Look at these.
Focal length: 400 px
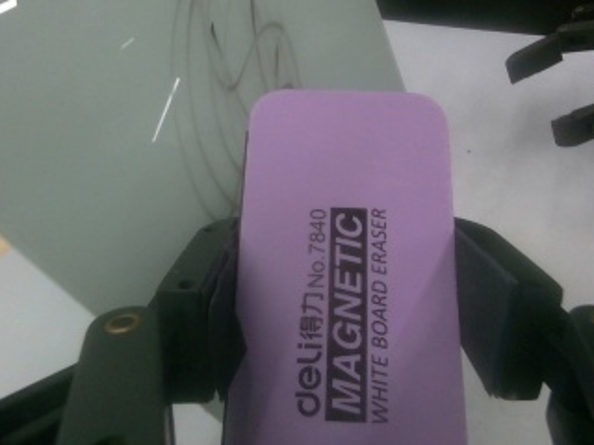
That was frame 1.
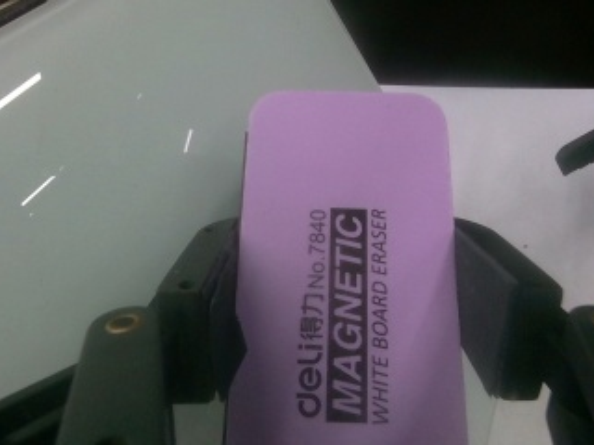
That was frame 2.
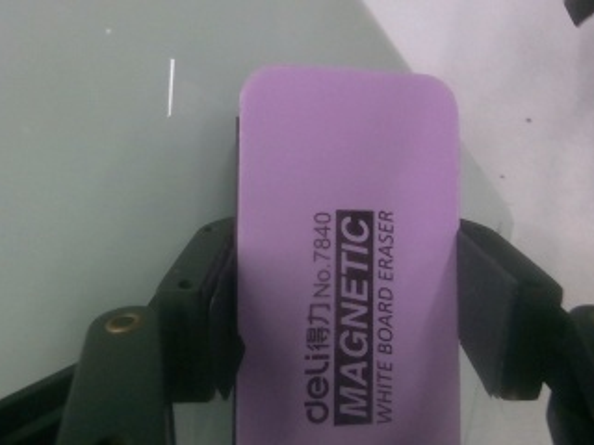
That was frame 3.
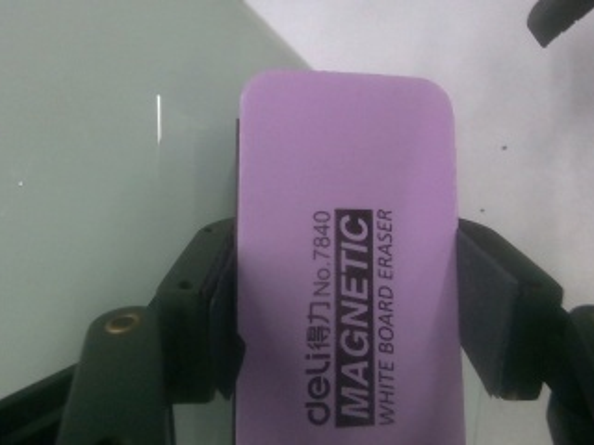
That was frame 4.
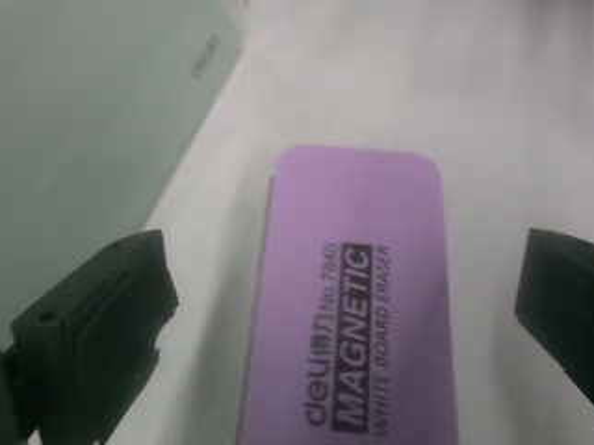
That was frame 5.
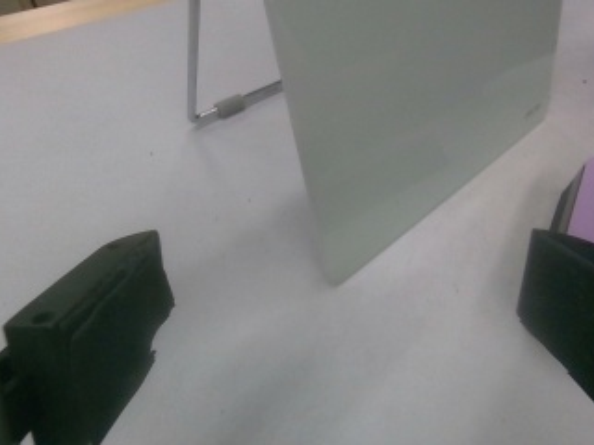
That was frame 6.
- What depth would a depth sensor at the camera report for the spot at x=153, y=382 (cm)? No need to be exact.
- 16 cm
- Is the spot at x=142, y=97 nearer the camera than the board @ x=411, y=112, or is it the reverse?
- The board @ x=411, y=112
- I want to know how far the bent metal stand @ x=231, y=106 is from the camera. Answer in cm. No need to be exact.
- 27 cm
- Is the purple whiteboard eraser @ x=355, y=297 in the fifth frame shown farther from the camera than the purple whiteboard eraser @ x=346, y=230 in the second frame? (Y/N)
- Y
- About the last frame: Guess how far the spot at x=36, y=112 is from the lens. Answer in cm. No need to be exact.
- 26 cm
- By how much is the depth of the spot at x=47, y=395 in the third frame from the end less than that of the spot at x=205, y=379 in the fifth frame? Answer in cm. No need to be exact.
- 6 cm
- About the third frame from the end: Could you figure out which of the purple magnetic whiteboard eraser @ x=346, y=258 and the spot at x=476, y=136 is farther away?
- The spot at x=476, y=136
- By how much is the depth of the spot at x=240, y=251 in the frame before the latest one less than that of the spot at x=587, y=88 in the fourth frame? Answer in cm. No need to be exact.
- 11 cm
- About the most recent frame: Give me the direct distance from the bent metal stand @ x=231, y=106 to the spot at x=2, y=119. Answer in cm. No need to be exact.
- 14 cm
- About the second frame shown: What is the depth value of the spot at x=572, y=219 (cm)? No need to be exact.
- 34 cm
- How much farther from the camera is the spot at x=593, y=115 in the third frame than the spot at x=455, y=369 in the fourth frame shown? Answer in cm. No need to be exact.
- 17 cm
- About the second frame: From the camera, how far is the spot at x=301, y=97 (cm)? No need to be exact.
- 9 cm
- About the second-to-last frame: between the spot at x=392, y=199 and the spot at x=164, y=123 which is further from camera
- The spot at x=164, y=123
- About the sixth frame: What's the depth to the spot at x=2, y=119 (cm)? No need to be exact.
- 26 cm
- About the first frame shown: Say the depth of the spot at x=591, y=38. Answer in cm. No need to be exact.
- 29 cm
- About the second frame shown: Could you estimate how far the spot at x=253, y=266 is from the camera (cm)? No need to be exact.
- 8 cm
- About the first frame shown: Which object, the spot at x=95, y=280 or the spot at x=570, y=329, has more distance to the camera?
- The spot at x=95, y=280
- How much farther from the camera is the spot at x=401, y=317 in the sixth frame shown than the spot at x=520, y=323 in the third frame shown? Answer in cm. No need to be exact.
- 11 cm
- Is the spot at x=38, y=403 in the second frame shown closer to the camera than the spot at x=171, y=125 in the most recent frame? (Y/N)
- Y
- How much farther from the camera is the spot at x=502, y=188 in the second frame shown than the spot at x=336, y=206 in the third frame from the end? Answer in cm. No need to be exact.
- 30 cm
